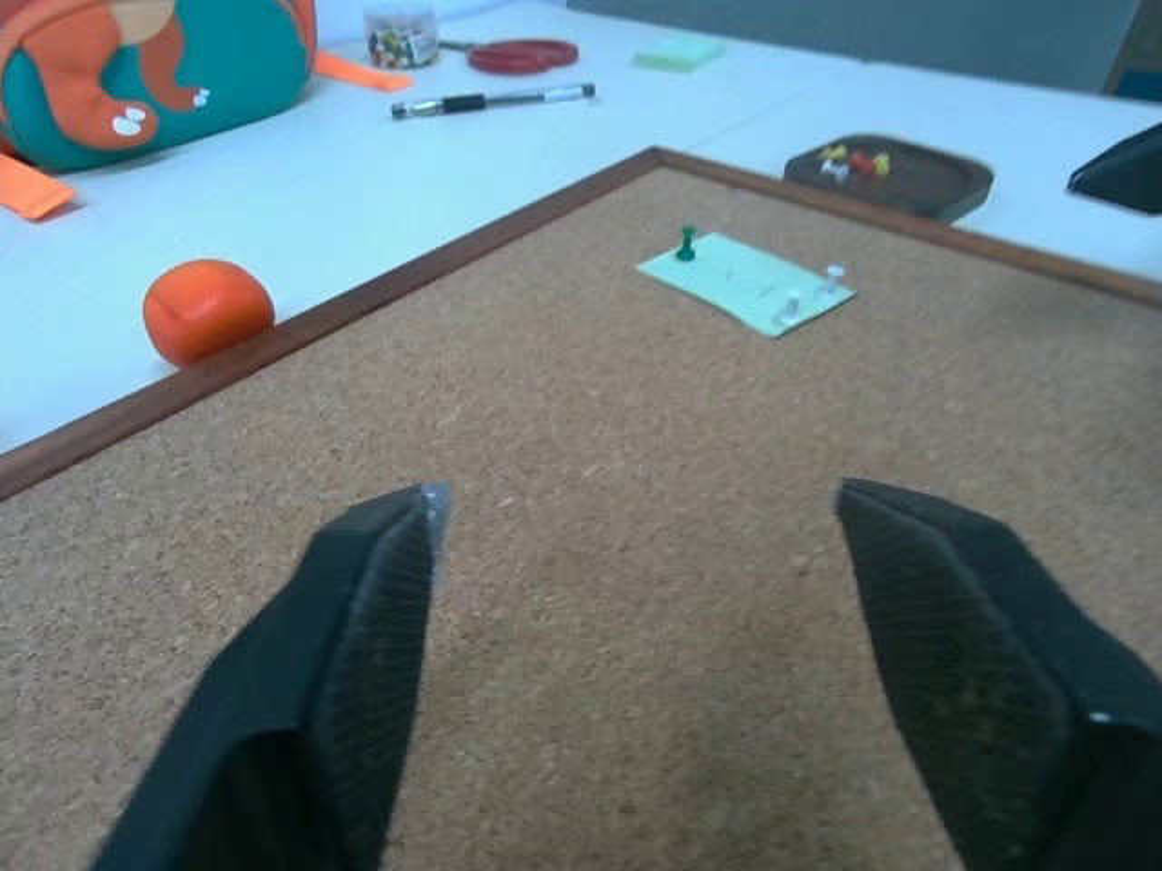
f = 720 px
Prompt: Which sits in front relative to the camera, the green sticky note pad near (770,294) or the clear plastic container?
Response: green sticky note pad

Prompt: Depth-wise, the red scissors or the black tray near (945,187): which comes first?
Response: black tray

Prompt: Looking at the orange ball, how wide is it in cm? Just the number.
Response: 4.0

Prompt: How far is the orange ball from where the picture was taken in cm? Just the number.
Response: 24.0

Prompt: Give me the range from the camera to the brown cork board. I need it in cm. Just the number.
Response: 15.8

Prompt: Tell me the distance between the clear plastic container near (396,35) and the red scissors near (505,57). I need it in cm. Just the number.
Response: 8.8

